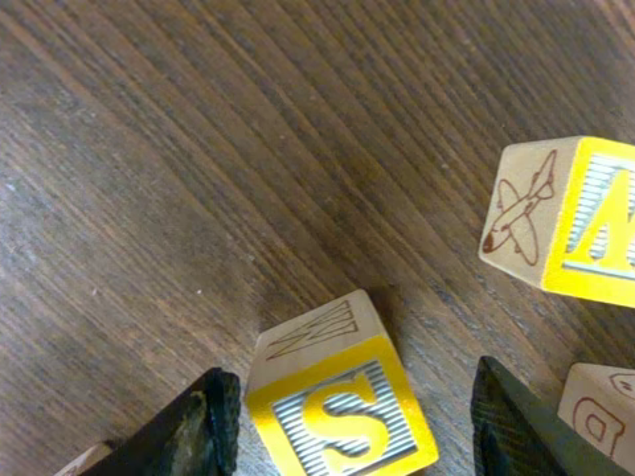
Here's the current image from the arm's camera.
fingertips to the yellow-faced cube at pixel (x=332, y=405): 0.014 m
